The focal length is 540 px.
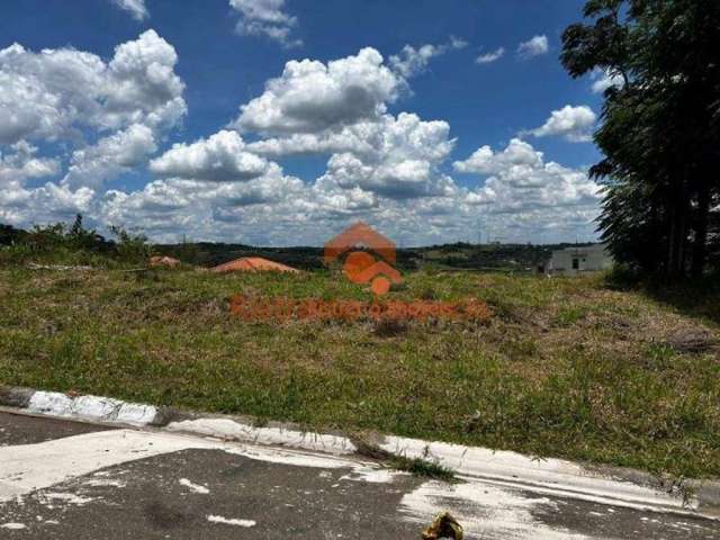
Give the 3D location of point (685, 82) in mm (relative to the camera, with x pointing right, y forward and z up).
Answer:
(5135, 8539, 2954)

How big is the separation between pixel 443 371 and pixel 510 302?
3.29m

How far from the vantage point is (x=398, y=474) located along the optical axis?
3.24 metres

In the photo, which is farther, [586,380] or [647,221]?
[647,221]

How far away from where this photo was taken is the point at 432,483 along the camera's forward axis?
3.14 meters

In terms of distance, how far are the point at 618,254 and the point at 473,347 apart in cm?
782

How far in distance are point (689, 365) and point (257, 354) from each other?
14.1ft

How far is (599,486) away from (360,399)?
184 centimetres

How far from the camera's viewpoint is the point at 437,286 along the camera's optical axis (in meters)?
9.54

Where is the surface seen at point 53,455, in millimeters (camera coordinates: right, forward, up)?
(-1921, 3393, -1159)

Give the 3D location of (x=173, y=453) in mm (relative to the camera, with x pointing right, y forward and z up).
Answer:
(-1182, 3438, -1168)

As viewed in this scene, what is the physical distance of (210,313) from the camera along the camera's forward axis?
734 centimetres

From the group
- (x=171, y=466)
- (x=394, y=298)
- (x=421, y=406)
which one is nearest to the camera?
(x=171, y=466)

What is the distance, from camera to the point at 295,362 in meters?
5.39

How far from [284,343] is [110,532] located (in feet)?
12.1

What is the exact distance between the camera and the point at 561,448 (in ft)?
11.5

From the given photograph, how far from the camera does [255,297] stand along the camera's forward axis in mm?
8055

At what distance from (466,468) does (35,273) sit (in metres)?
9.42

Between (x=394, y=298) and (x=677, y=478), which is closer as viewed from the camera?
(x=677, y=478)

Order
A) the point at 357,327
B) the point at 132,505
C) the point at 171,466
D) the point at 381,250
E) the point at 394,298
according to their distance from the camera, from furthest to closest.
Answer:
the point at 381,250
the point at 394,298
the point at 357,327
the point at 171,466
the point at 132,505

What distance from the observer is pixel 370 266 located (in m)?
10.9

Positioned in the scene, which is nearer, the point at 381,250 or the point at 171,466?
the point at 171,466

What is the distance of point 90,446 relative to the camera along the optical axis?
3572 mm
